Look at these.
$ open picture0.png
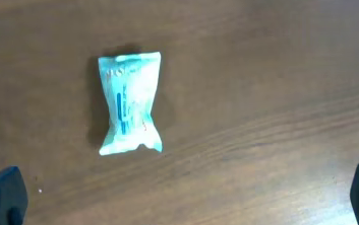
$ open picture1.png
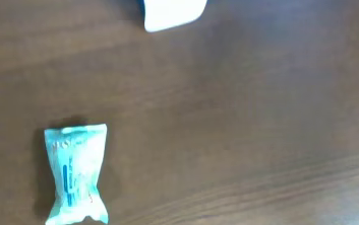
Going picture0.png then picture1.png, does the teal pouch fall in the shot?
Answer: yes
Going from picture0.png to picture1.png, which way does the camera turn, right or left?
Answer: right
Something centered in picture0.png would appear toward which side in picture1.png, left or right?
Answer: left
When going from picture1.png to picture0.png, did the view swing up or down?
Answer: down
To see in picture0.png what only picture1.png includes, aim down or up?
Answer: up
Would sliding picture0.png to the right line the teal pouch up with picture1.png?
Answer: no
